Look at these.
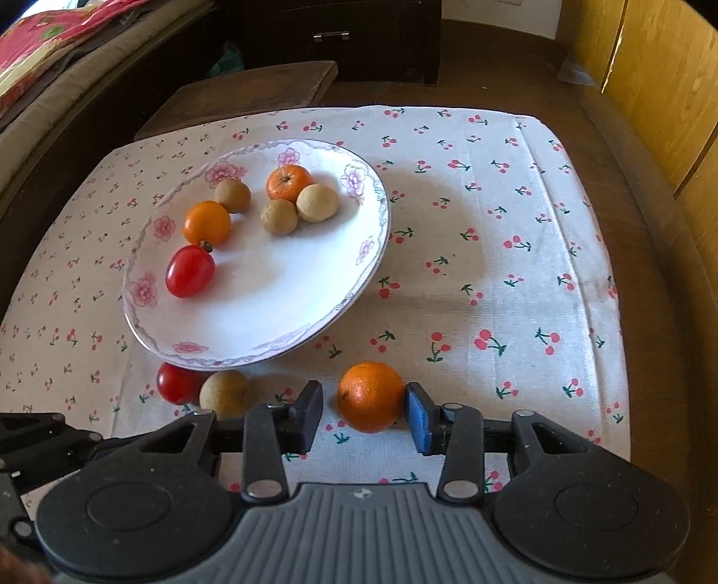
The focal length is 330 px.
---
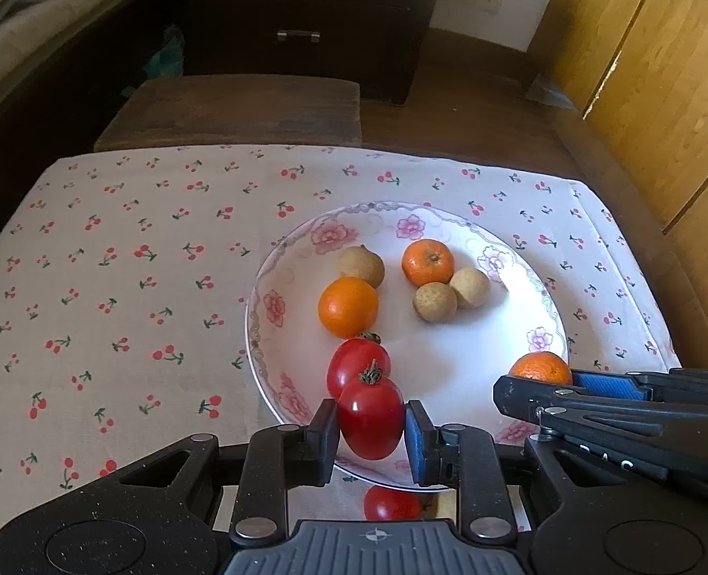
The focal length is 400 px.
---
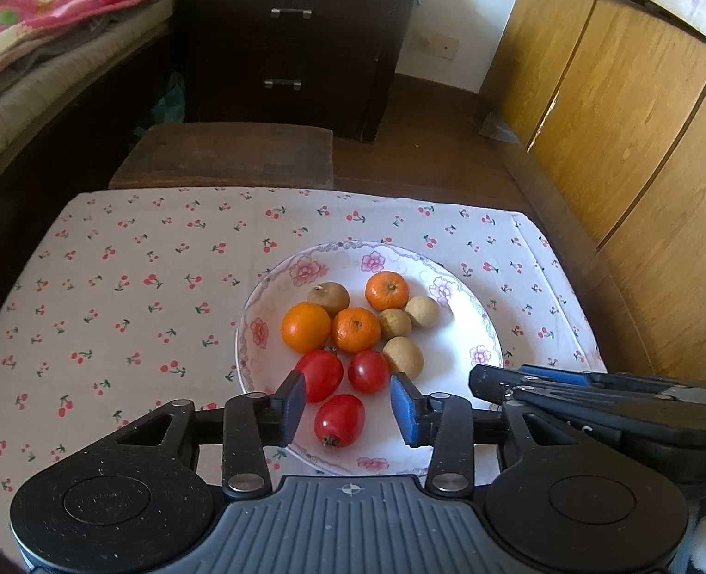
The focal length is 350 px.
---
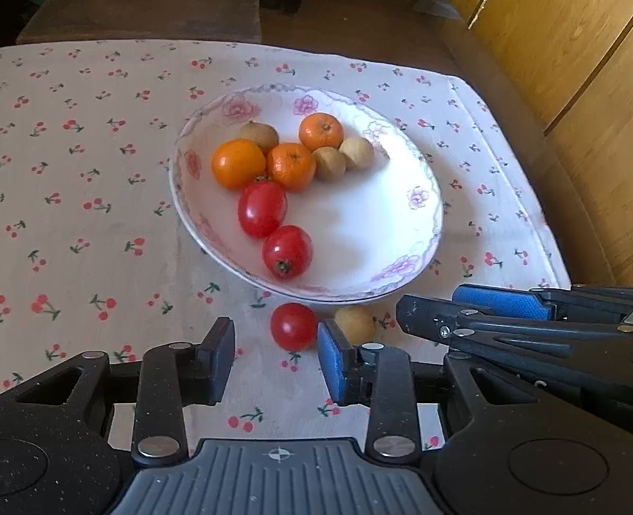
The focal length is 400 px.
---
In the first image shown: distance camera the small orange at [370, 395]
about 13.2 cm
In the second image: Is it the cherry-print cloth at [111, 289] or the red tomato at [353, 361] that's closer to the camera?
the red tomato
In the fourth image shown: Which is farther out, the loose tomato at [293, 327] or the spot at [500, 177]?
the spot at [500, 177]
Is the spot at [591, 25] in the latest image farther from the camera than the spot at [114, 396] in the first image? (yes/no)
yes
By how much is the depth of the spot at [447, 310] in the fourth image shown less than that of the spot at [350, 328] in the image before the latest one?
6.4 cm
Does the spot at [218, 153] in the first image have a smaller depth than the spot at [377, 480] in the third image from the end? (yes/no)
no
